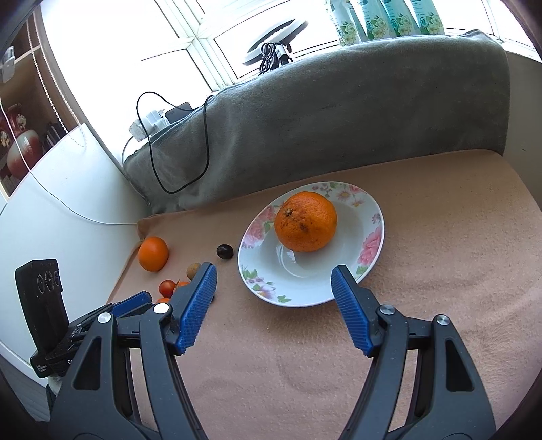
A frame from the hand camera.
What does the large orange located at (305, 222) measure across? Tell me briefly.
Width-wise, the large orange located at (305, 222) comes in at 6.7 centimeters.
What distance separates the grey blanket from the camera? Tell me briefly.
The grey blanket has a depth from the camera of 19.3 centimeters.
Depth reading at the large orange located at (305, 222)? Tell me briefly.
From the lens, the large orange located at (305, 222) is about 21.9 centimeters away.
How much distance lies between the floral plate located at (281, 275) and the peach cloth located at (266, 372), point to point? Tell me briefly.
Straight-line distance, the floral plate located at (281, 275) to the peach cloth located at (266, 372): 11.3 centimeters.
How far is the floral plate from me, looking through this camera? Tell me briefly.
The z-distance from the camera to the floral plate is 23.7 centimeters.
